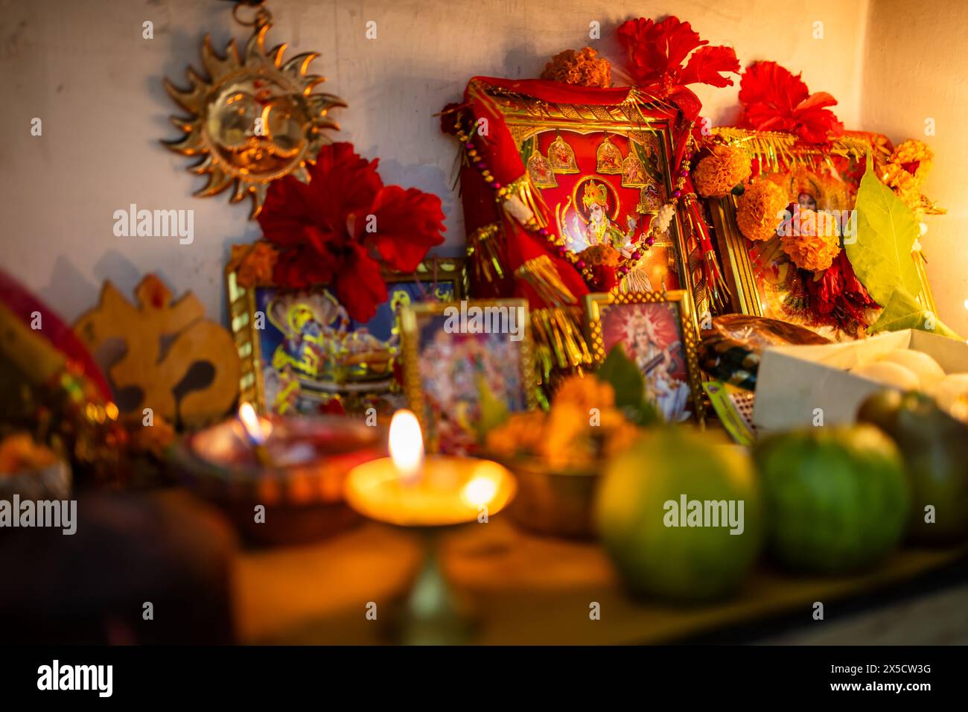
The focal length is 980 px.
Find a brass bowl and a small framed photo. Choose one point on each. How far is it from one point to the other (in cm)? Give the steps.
Brass bowl: pixel (280, 482), depth ≈ 44.6 cm
Small framed photo: pixel (326, 339), depth ≈ 70.8 cm
Difference in the image plane ≈ 7.2 cm
Depth difference = 70.8 - 44.6 = 26.2 cm
Total distance = √(difference in the image plane² + depth difference²) = √(7.2² + 26.2²) = 27.2 cm
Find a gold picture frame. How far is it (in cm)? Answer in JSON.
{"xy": [638, 137], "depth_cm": 85.3}
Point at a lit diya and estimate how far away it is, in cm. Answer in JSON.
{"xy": [429, 515], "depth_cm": 38.7}
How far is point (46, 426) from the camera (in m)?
0.49
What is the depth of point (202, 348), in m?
0.65
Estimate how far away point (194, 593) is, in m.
0.38
